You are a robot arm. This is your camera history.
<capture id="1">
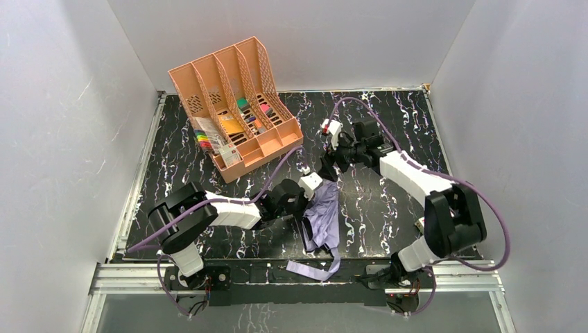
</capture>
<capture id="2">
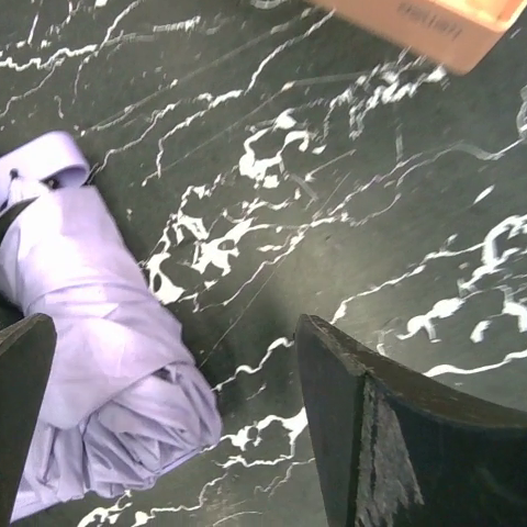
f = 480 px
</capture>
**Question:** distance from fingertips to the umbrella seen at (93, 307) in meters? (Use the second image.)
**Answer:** 0.070 m.

